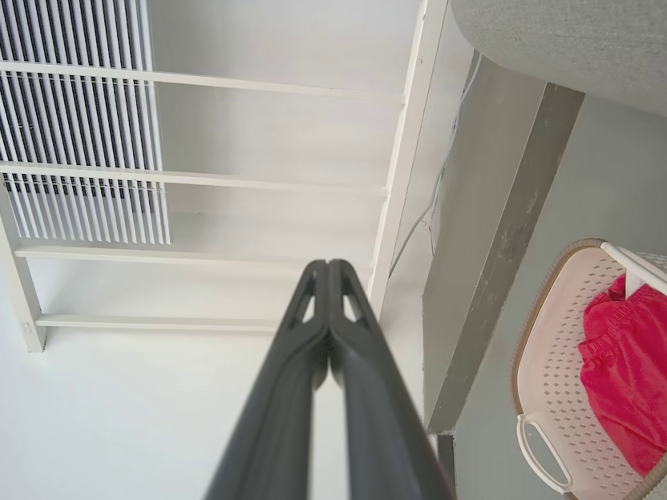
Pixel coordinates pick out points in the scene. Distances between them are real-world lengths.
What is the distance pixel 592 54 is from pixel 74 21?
81.8 cm

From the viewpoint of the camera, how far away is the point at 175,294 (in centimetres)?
103.1

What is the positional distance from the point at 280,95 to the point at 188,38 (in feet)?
0.807

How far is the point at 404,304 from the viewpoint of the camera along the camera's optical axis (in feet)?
3.712

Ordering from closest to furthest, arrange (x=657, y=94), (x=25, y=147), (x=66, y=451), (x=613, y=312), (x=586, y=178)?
(x=657, y=94)
(x=613, y=312)
(x=586, y=178)
(x=25, y=147)
(x=66, y=451)

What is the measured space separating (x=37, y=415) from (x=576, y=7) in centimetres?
122.4

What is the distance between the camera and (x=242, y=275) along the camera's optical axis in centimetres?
107.3

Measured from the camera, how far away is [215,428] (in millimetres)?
977

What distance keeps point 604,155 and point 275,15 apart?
28.60 inches

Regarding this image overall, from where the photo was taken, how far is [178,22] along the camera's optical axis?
855 mm

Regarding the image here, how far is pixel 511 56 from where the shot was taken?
35.2cm

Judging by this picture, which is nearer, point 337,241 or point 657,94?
point 657,94

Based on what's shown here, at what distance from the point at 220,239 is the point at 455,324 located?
66.3 centimetres

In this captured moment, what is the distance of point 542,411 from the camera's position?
0.559 metres

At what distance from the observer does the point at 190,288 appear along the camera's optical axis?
1.042 m

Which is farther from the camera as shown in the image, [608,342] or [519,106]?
[519,106]

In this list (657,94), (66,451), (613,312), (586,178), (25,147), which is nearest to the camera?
(657,94)

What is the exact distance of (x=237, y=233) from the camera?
1110mm

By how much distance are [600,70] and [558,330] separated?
16.11 inches

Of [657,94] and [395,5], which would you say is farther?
[395,5]

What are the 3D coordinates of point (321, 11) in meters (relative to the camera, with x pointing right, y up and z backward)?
(-0.025, 0.551, -0.882)

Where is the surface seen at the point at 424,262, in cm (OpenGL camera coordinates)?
(27.0, -3.7, -116.6)

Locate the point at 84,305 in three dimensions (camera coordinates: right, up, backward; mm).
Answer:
(-643, -145, -983)
